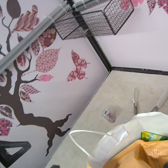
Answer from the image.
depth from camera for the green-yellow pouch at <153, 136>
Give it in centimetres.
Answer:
32.2
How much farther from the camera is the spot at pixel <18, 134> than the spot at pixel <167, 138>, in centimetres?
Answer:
43.0
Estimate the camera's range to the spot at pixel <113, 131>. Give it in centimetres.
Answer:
31.9
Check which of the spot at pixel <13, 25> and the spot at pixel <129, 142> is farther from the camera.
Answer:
spot at pixel <13, 25>
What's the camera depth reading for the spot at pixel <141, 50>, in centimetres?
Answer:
69.2
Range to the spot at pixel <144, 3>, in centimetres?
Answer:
52.2
